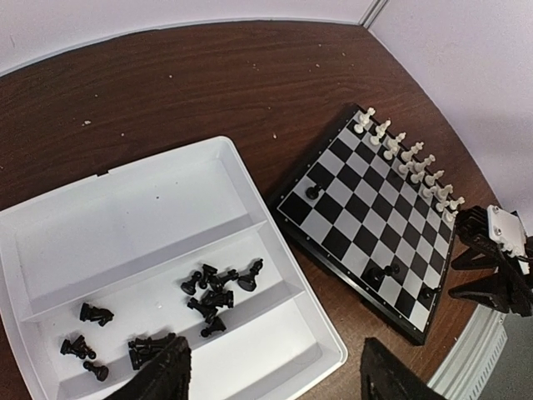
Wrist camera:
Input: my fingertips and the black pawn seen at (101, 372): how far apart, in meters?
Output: 0.204 m.
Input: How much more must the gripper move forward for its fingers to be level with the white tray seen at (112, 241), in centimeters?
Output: 14.9 cm.
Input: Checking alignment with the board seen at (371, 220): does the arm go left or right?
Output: Right.
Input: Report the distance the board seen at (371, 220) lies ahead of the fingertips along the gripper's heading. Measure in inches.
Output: 10.0 in.
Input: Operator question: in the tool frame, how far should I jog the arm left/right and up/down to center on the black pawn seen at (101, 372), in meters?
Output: 0.155 m to the left / 0.125 m down.
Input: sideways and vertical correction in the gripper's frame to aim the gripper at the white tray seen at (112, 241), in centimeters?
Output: 16.5 cm to the left / 4.7 cm down.
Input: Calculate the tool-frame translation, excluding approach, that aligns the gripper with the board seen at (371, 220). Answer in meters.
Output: 0.124 m to the right / 0.074 m down.
